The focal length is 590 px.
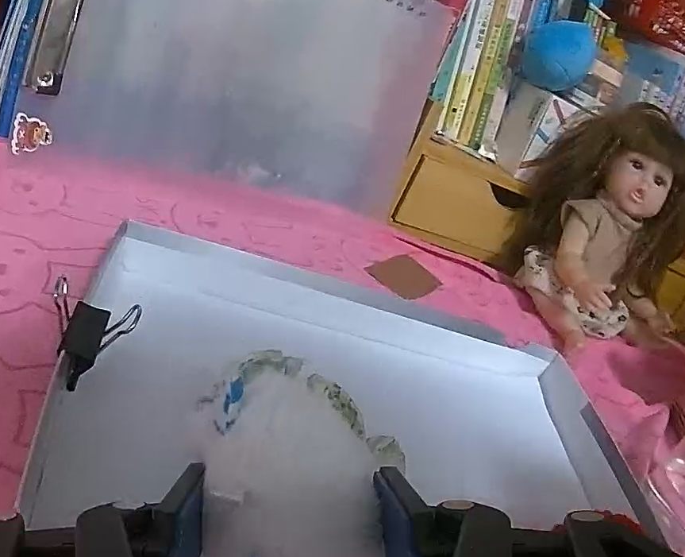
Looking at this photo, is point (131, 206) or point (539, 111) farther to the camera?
point (539, 111)

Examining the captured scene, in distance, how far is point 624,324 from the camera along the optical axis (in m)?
0.580

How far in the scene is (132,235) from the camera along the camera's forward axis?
309 millimetres

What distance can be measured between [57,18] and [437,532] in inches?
15.75

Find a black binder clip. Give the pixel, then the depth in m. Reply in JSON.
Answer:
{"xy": [86, 332], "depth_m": 0.217}

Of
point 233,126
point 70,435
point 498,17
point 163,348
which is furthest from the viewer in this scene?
point 498,17

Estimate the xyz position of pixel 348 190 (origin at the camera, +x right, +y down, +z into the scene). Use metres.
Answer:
(0.006, -0.075, 0.502)

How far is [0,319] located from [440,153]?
0.415 meters

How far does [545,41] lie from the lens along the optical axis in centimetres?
52.5

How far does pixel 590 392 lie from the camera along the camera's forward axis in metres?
0.449

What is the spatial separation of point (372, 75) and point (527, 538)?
0.434 m

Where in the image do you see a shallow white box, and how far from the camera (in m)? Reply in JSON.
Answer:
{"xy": [157, 280], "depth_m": 0.316}

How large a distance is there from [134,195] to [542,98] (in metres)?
0.400

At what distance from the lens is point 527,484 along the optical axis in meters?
0.305

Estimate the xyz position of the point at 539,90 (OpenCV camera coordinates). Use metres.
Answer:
(0.202, -0.193, 0.563)

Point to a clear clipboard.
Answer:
(236, 50)

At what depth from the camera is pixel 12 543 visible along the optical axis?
0.240 ft

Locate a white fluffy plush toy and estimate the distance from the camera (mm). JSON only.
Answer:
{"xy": [300, 439], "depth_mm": 145}

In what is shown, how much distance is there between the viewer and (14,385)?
0.220 meters

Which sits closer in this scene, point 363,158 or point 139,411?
point 139,411

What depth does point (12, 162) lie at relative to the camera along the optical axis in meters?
0.382
